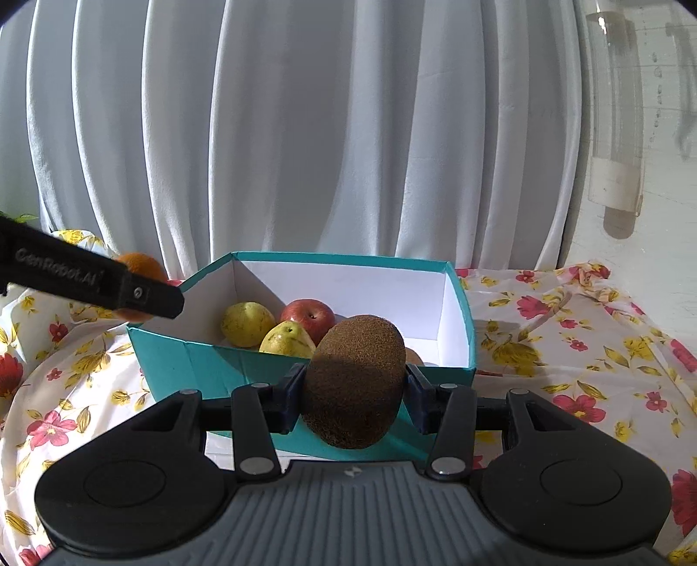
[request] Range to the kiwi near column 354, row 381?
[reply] 114 millimetres
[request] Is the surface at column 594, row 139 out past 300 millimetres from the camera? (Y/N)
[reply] Y
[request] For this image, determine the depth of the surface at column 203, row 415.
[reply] 81 millimetres
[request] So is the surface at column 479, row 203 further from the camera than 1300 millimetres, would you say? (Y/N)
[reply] N
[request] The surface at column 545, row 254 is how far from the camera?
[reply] 618 millimetres
